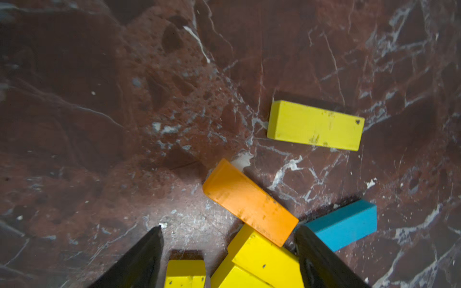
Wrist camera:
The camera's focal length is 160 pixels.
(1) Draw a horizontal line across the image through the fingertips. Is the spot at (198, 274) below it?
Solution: Yes.
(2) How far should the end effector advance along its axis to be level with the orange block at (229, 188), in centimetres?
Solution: About 3.4cm.
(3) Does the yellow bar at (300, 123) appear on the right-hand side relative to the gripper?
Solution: Yes.
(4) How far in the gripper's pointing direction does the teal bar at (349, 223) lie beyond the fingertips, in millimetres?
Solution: About 47mm.
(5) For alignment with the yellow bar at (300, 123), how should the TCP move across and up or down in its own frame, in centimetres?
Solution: 5.7cm right, 4.3cm up.
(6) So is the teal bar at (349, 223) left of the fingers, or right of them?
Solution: Right.
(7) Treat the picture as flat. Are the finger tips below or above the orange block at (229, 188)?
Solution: Below.
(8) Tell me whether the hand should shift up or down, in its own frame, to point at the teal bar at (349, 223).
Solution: Down.
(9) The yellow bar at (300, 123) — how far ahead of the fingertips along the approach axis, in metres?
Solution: About 0.061m.
